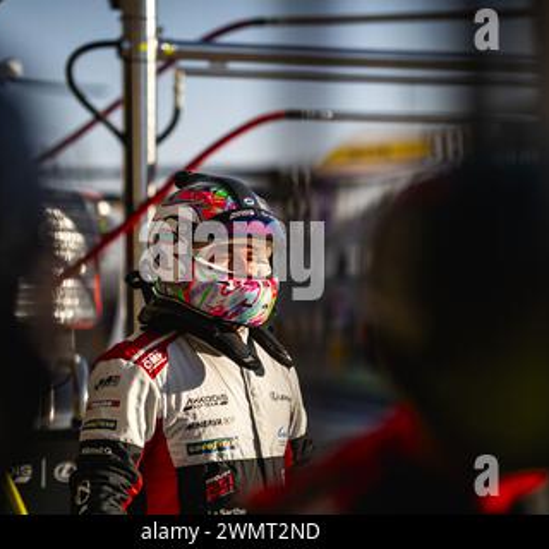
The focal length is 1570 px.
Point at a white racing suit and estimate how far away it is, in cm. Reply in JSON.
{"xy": [187, 422], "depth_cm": 313.1}
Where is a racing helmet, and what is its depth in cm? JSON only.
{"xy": [215, 249], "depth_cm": 329.0}
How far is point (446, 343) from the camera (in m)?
2.020
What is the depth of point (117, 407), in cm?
306.6
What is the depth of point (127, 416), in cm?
305.5
